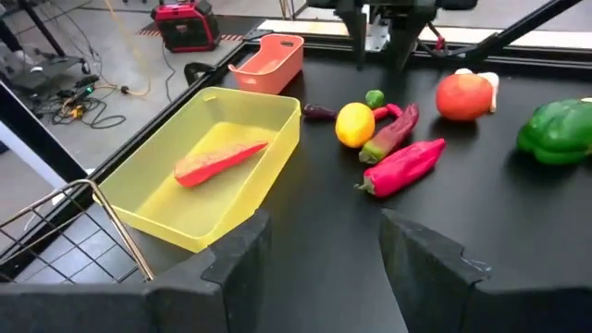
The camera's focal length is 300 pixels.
With the photo rotated by two full turns, is the tomato @ (462, 95) to the right or left of the bell pepper @ (563, 131)?
left

If I put my fingers on the right side of the tomato @ (462, 95), from the camera's view, are they between the tomato @ (462, 95) and the bell pepper @ (563, 131)?
yes

